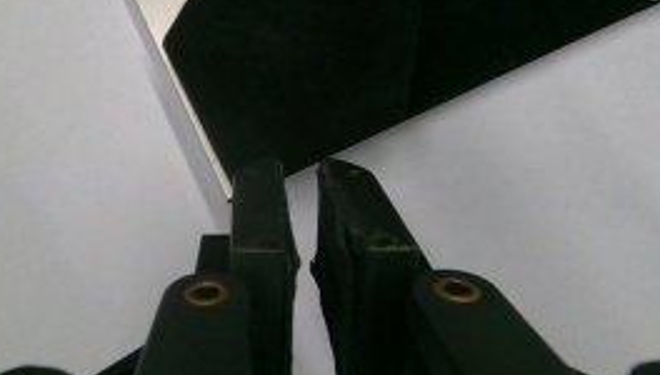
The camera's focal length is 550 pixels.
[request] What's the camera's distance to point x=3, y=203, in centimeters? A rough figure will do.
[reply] 14 centimeters
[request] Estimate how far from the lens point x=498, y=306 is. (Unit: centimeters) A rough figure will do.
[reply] 7 centimeters
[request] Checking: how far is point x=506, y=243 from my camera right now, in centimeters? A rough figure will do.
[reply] 15 centimeters
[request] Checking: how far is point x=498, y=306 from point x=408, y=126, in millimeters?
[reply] 91 millimeters
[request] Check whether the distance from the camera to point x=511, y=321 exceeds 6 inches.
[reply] no
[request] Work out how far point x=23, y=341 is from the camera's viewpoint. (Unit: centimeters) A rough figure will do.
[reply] 13 centimeters
